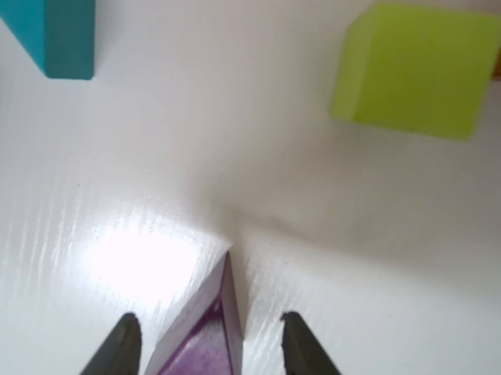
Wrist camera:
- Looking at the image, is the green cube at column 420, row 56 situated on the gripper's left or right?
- That's right.
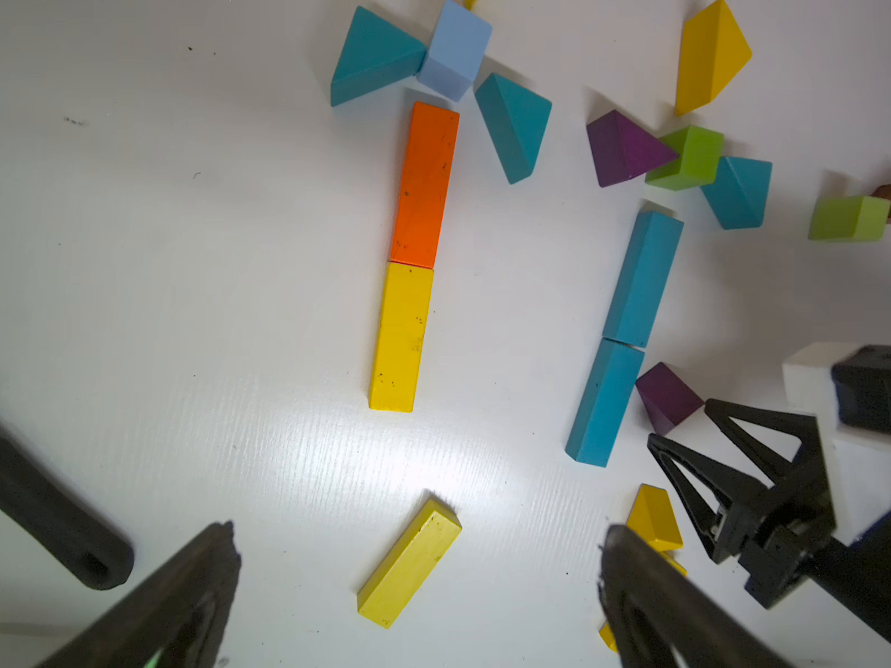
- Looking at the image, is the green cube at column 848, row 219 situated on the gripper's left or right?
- That's right.
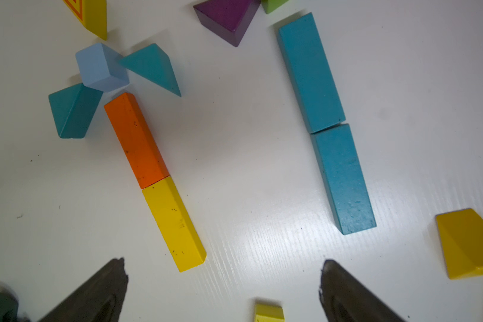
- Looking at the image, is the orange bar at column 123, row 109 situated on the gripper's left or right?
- That's left.
